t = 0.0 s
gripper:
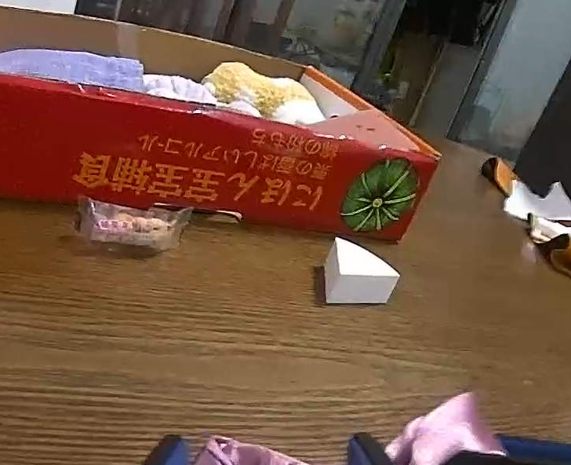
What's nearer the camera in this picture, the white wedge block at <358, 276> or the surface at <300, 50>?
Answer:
white wedge block at <358, 276>
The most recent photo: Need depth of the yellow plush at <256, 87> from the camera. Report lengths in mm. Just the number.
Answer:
494
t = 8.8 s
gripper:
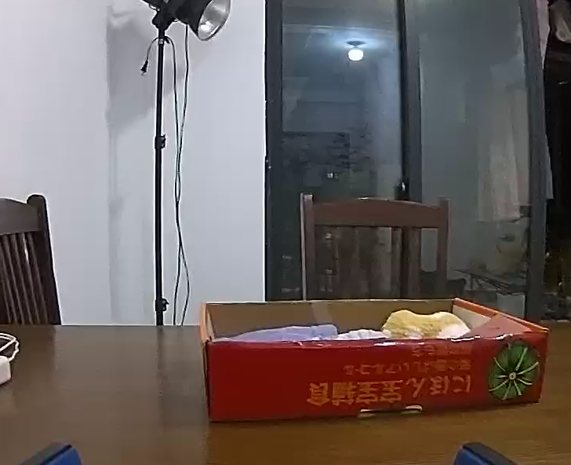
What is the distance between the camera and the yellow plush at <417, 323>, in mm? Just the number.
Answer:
672
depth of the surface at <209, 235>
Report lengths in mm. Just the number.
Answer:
2187
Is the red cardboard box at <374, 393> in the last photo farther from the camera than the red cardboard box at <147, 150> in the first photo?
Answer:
yes
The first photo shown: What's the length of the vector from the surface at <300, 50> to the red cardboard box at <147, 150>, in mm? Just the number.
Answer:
2102
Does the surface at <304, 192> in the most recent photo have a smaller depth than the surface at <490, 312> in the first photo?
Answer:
no
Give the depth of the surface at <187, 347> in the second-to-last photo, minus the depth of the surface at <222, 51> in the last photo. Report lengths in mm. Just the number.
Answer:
-1938
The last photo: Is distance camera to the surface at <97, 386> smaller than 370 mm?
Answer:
no
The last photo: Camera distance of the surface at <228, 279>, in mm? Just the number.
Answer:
2200
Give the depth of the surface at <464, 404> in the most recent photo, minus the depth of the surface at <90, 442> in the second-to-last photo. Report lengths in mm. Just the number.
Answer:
332
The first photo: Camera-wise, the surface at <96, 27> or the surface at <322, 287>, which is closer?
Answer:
surface at <322, 287>
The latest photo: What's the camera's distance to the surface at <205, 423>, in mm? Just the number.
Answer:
477
